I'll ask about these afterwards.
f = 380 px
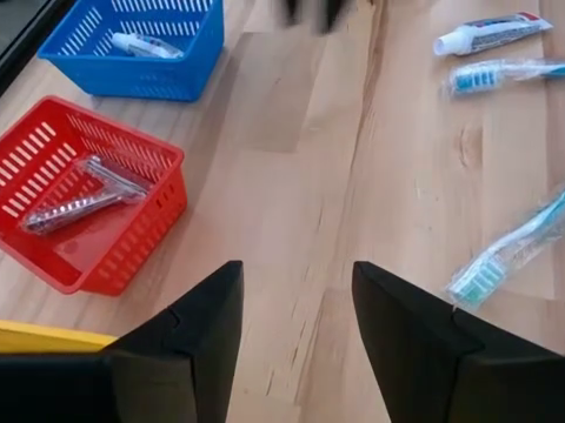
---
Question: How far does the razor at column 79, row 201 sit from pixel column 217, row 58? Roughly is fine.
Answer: 19 centimetres

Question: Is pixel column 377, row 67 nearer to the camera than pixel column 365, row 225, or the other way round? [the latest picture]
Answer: Pixel column 365, row 225

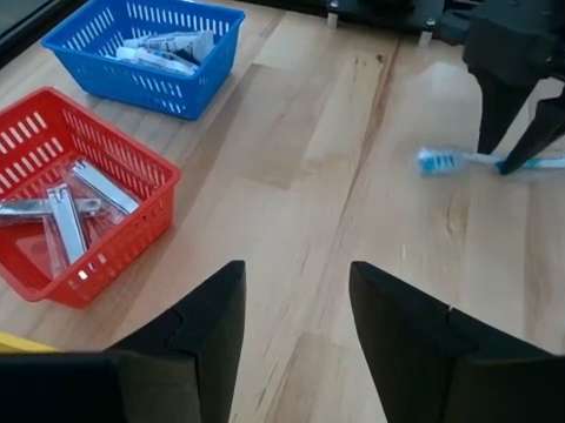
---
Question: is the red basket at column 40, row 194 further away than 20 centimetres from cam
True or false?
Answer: True

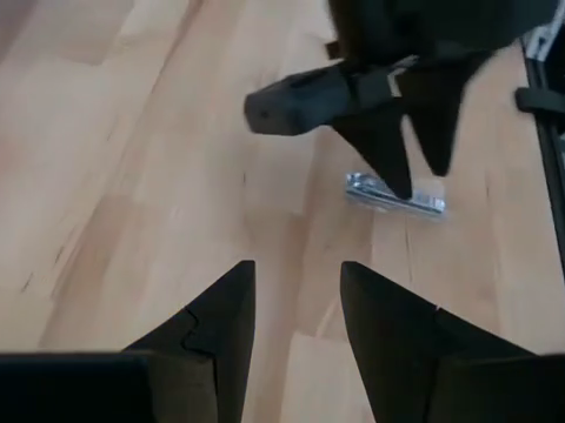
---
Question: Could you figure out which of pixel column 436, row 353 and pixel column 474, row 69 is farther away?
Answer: Pixel column 474, row 69

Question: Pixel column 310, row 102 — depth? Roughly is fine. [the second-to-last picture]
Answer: 37 centimetres

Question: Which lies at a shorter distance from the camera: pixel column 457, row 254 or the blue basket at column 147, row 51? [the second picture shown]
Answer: Pixel column 457, row 254

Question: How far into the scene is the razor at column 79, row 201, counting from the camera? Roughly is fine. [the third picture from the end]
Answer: 30 centimetres

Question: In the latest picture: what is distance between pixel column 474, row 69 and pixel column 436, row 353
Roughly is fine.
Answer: 21 centimetres

